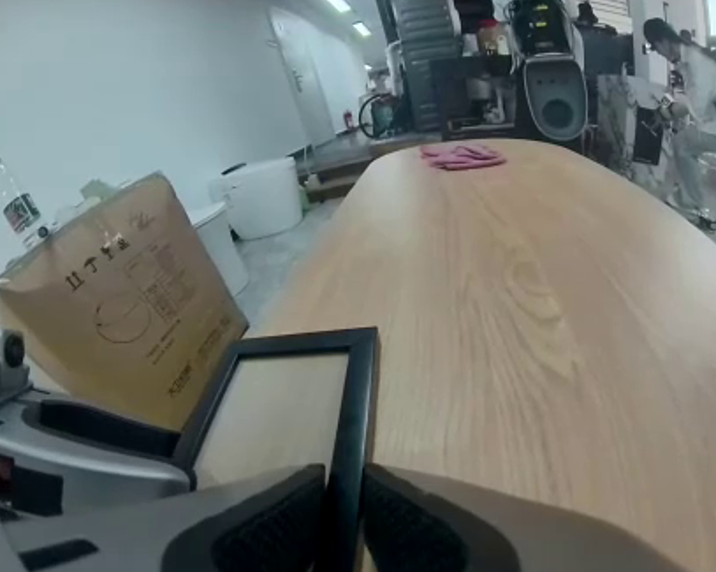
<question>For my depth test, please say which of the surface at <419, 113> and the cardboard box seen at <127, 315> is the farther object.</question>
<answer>the surface at <419, 113></answer>
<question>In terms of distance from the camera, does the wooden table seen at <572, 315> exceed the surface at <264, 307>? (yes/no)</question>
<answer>no</answer>
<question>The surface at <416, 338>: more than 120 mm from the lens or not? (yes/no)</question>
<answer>yes</answer>
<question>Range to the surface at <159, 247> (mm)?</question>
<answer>roughly 646 mm</answer>
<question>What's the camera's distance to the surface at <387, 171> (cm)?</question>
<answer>roughly 56.5 cm</answer>
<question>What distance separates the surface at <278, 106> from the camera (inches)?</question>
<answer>roughly 106.3 in</answer>
